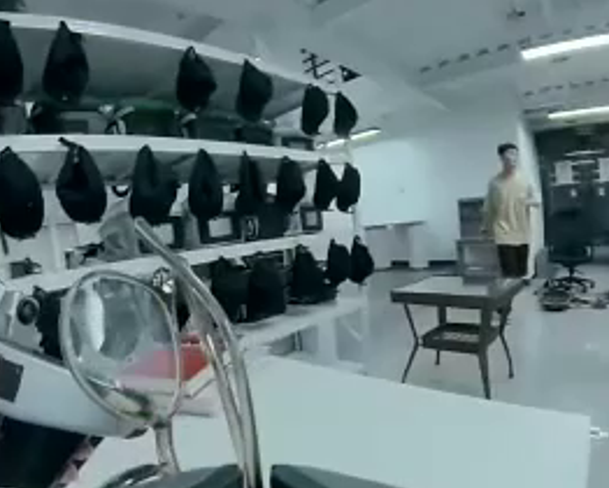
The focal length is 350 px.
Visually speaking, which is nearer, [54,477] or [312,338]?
[54,477]

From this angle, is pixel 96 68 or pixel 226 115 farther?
pixel 226 115

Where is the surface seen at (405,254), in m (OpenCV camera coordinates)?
(1.424, 0.134, 4.901)

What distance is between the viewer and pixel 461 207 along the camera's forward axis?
15.374 feet

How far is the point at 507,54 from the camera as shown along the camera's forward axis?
11.048 feet

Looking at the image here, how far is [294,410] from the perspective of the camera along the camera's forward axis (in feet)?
1.778

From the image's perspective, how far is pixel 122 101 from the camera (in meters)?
1.241

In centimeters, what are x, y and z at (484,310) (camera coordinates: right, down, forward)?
(89.7, 31.0, 164.1)

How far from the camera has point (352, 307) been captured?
1969 millimetres

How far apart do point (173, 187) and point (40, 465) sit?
3.427 feet

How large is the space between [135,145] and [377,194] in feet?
14.603

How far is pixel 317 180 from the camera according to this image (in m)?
1.785

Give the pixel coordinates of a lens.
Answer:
[112,342]

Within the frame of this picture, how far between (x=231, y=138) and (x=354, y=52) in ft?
7.167

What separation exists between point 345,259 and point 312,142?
2.371 feet

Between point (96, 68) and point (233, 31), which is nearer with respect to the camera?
point (96, 68)

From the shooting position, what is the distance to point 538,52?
2748 mm

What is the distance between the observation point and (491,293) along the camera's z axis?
1.674 meters
